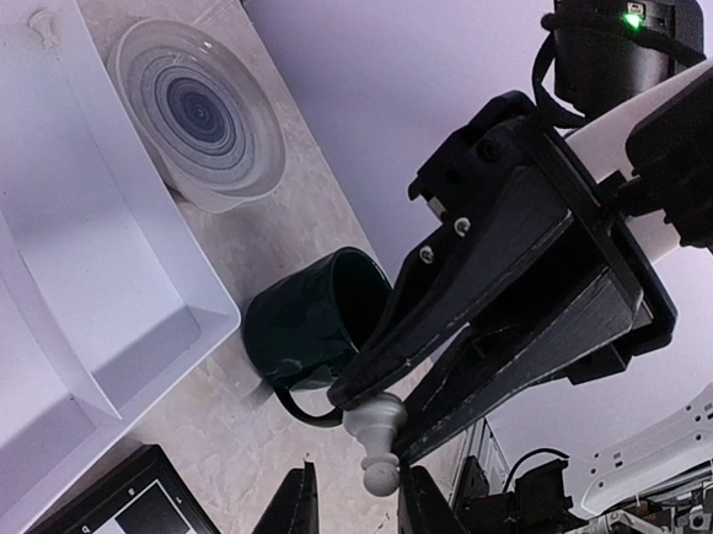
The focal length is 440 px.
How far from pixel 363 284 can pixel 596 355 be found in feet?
0.678

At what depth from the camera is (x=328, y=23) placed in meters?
0.540

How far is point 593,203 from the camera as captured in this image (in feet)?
0.378

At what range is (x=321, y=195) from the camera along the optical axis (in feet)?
1.571

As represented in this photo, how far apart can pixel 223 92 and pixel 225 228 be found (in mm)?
141

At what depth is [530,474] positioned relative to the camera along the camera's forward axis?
43.4 cm

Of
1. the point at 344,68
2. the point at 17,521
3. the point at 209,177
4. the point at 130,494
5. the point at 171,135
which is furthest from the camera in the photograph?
the point at 344,68

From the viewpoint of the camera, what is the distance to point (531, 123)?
11.7 centimetres

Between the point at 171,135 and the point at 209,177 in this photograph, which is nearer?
the point at 171,135

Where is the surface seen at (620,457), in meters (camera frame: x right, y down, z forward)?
(0.274, 0.196, 0.363)

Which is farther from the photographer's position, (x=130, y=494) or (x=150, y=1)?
(x=150, y=1)

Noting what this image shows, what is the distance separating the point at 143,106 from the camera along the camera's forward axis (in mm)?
277

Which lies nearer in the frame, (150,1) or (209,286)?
(209,286)

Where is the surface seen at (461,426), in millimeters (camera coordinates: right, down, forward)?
(26, 39, 99)

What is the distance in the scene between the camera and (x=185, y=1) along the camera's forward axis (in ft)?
1.255

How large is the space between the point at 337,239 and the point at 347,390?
0.381m

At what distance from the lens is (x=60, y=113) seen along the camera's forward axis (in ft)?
0.725

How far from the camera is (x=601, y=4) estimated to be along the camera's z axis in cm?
13.8

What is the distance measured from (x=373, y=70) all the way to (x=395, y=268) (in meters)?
0.282

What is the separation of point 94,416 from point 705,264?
26.56 inches

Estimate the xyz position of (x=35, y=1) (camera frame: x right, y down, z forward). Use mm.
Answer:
(-218, -182, 199)

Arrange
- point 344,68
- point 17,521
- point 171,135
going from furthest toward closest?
point 344,68
point 171,135
point 17,521

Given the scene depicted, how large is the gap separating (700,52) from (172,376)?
30.1 centimetres
